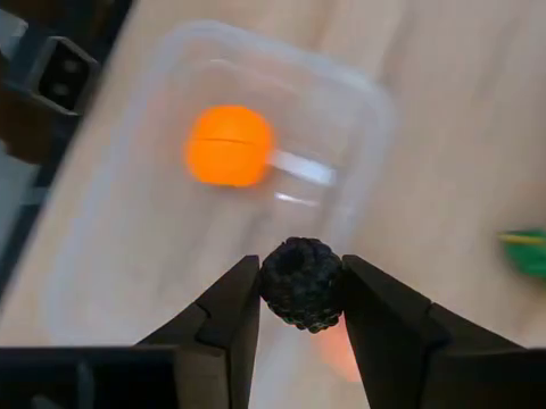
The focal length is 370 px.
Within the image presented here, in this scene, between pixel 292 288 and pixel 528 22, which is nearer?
pixel 292 288

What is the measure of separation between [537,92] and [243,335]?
264mm

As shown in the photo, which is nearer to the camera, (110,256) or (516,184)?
(516,184)

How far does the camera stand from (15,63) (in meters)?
0.235

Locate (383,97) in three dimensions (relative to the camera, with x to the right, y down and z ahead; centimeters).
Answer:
(7.6, -7.4, 25.3)

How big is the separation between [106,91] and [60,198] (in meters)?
0.089

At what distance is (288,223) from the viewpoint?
0.251m

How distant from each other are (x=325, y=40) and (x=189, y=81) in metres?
0.104

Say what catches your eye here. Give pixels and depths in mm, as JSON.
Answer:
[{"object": "small dark bumpy berry", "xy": [300, 283], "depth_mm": 98}, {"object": "tupperware", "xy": [286, 57], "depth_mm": 267}]

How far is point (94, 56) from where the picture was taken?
0.280m

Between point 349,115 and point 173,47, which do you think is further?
point 173,47

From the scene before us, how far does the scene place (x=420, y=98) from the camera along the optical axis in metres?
0.249

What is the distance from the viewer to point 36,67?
0.764ft

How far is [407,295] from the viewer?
0.255 ft

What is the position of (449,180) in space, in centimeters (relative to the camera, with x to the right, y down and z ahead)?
(11.5, -1.6, 23.9)

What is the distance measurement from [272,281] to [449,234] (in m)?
0.175

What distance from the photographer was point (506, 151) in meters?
0.237

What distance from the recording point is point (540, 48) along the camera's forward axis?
243 millimetres
